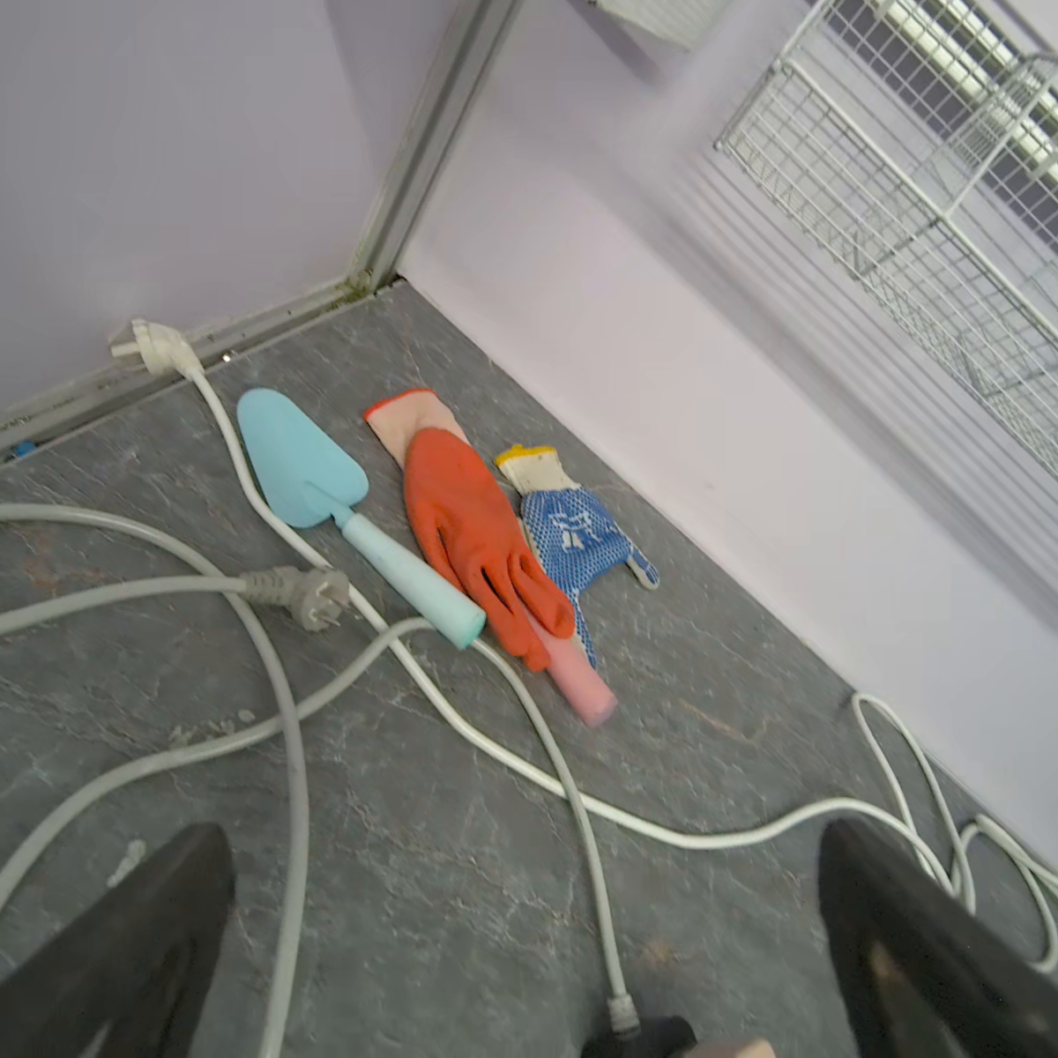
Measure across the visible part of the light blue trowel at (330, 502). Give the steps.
True size ≈ 19.4 cm
Edge pixels: (237, 412), (473, 639)
Size in pixels = √((473 − 237)² + (639 − 412)²) = 327 px
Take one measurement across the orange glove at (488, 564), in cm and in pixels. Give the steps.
True size ≈ 17.5 cm
Edge pixels: (411, 438), (548, 663)
Size in pixels = √((548 − 411)² + (663 − 438)²) = 263 px
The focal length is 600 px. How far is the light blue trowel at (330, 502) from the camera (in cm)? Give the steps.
Distance = focal length × true size / size in pixels = 600 × 19.4 / 327 = 35.6 cm
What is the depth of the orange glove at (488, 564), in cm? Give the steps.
Distance = focal length × true size / size in pixels = 600 × 17.5 / 263 = 39.9 cm
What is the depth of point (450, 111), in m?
0.520
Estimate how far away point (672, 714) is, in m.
0.457
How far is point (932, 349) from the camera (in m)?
0.383
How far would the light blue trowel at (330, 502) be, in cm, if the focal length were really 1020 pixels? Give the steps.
Distance = focal length × true size / size in pixels = 1020 × 19.4 / 327 = 60.5 cm
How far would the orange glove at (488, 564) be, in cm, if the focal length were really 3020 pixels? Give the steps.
Distance = focal length × true size / size in pixels = 3020 × 17.5 / 263 = 201.0 cm
